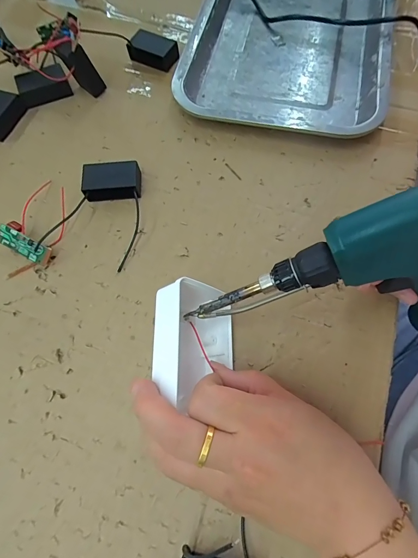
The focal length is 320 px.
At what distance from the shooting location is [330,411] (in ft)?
0.71

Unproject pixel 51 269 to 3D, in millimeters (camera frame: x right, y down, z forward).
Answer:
(-131, -7, 281)

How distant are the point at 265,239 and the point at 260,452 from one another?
6.79 inches

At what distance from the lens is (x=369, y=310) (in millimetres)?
244

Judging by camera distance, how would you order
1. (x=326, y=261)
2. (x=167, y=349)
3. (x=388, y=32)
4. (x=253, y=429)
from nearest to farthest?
(x=253, y=429)
(x=326, y=261)
(x=167, y=349)
(x=388, y=32)

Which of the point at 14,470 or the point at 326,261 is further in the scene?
the point at 14,470

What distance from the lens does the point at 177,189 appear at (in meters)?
0.30

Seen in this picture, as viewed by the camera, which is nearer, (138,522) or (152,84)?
(138,522)

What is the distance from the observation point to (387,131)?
0.31m

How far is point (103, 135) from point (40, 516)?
1.054 feet

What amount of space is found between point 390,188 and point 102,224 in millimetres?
264

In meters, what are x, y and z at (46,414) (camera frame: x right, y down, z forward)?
(-0.114, 0.097, 0.236)

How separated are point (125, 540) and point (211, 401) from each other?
0.390 ft

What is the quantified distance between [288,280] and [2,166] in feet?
0.99

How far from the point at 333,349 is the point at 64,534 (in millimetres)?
216

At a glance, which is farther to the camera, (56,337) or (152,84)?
(152,84)

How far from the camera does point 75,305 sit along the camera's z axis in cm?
26.6

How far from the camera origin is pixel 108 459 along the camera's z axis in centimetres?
22.1

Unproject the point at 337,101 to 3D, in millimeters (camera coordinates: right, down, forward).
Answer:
(135, -185, 329)

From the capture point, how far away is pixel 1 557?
0.20 metres

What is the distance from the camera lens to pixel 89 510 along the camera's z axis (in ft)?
0.69

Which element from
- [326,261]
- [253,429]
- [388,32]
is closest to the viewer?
[253,429]

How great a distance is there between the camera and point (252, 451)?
0.15 metres
